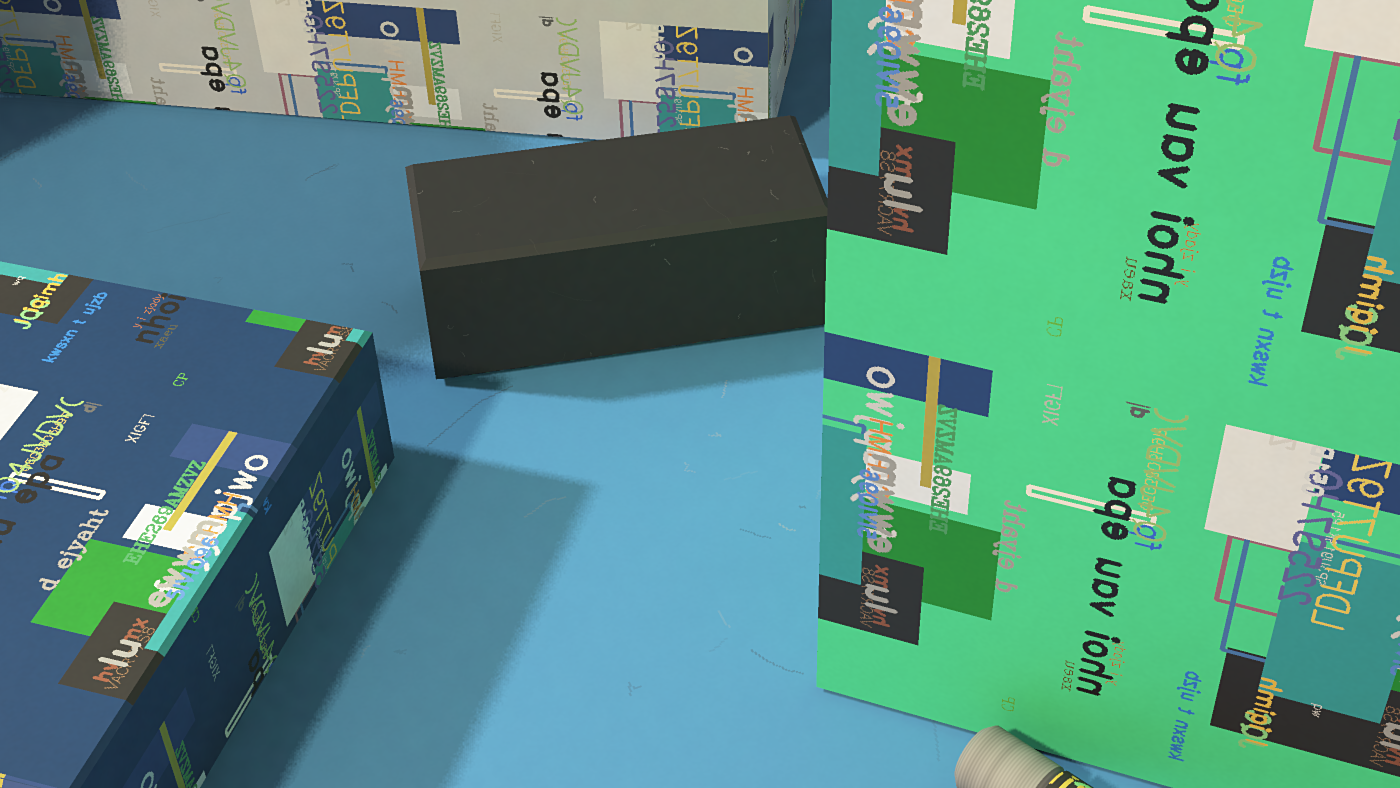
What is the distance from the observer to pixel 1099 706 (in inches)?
10.28

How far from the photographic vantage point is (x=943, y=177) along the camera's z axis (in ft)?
0.708

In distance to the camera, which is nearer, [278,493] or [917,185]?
[917,185]

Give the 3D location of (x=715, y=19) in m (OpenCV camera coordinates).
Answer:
(0.003, -0.065, 0.354)

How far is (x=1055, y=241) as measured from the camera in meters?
0.216

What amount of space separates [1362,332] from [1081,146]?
0.114 ft

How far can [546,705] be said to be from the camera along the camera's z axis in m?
0.280

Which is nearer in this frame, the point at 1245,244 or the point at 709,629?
the point at 1245,244

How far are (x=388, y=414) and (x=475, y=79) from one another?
77mm

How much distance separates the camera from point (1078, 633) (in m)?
0.254

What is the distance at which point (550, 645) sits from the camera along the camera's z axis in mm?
288

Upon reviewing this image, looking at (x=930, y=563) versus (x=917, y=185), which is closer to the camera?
(x=917, y=185)

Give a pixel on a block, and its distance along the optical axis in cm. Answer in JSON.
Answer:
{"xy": [619, 245], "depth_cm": 31.6}

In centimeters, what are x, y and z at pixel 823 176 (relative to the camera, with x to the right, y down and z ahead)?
(2.2, -3.9, 36.7)

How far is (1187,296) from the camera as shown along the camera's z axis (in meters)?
0.214

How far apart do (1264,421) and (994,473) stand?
3.4cm

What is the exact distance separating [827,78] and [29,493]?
0.179 m

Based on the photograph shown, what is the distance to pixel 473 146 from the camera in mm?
376
